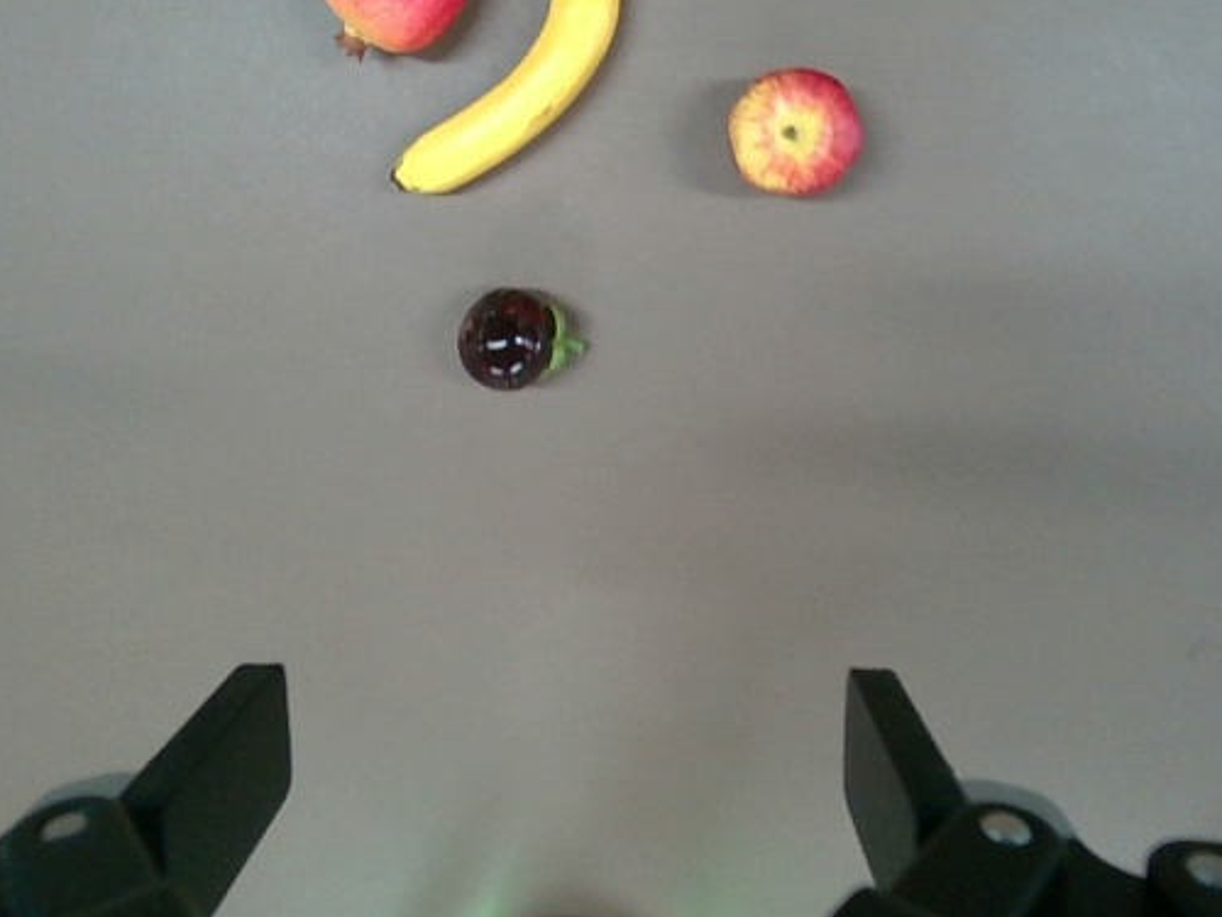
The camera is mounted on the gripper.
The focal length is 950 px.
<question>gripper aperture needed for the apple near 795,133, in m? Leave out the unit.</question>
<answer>0.070</answer>
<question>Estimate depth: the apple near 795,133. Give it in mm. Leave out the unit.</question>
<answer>504</answer>
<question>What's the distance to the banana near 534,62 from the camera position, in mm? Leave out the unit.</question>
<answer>534</answer>
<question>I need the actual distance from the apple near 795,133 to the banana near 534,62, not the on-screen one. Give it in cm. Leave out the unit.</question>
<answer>15.3</answer>
